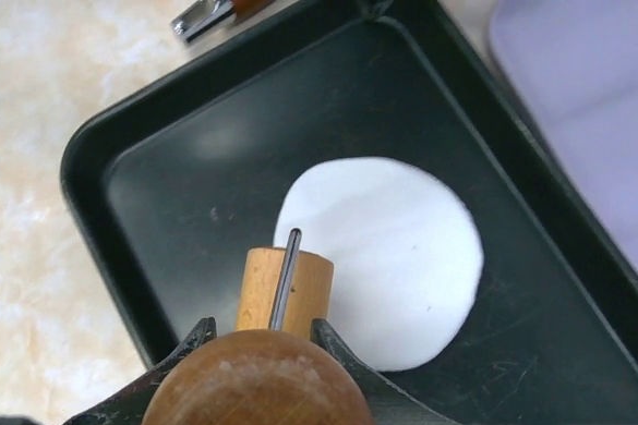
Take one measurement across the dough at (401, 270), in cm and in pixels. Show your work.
True span: about 12.2 cm
Edges: (324, 162), (451, 340)
Span in the image = sqrt((451 - 324)^2 + (340 - 162)^2) = 219 px
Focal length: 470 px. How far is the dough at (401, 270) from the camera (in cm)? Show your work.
Distance = focal length * true span / span in the image = 470 * 12.2 / 219 = 26.2 cm
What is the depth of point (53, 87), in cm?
30.4
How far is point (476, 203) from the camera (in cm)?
26.9
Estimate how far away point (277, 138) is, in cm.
28.5
